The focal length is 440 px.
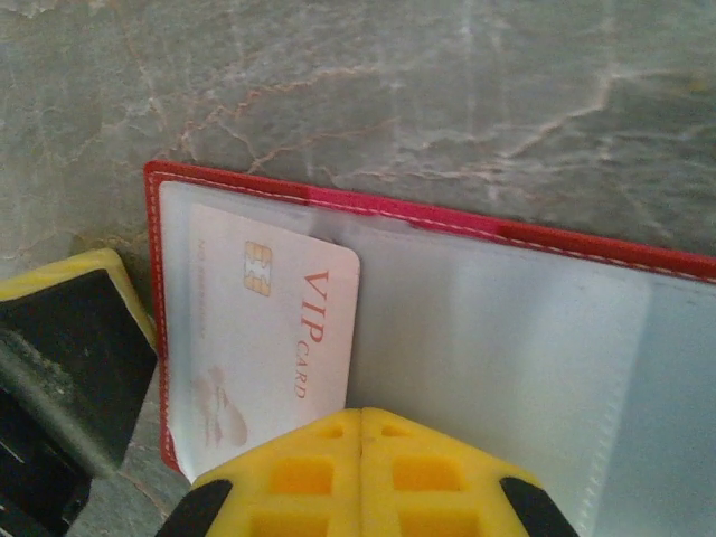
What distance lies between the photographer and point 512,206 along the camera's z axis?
78 mm

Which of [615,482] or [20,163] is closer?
[615,482]

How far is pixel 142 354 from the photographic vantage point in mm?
133

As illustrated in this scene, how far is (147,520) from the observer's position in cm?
18.5

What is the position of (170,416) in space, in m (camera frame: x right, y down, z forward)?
(-0.066, 0.052, 0.149)

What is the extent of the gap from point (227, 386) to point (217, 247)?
0.04 meters

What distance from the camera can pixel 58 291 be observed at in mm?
107

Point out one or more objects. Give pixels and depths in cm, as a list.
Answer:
- open red folding card holder [559, 237]: 7.4 cm

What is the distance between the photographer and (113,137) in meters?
0.14

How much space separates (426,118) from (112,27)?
0.353 ft

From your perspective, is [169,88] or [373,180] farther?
[169,88]

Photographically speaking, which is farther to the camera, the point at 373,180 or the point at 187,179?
the point at 187,179

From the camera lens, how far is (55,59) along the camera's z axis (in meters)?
0.15

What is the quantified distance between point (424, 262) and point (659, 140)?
4.3cm

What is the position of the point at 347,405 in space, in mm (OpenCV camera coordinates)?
(-4, 34, 105)

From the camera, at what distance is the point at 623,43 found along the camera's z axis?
64 mm

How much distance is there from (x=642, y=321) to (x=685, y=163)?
25 millimetres

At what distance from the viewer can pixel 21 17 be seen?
0.512 ft
